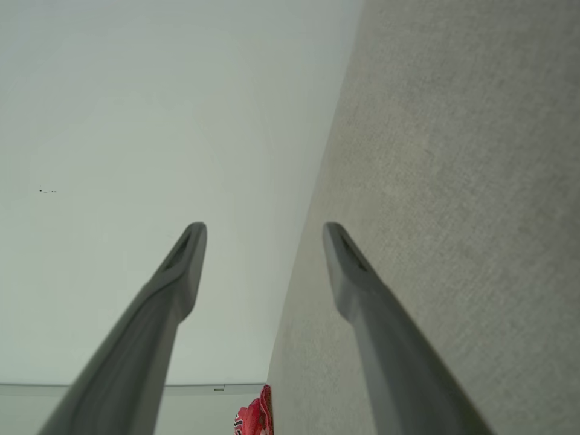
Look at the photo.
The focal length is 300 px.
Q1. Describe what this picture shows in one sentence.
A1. Two grey gripper fingers are open in front of a large plain pale surface and a speckled grey surface, with a bit of something red and patterned at the bottom edge.

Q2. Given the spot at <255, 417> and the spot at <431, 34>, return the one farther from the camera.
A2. spot at <255, 417>

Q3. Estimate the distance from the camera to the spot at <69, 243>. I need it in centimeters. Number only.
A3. 62.9

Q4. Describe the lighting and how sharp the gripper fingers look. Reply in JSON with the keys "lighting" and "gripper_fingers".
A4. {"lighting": "dim and even", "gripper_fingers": "blurry"}

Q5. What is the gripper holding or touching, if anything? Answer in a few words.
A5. Nothing; its jaws are empty.

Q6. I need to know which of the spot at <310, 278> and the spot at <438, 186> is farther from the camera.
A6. spot at <310, 278>

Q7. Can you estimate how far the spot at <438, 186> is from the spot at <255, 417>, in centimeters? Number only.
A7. 59.4

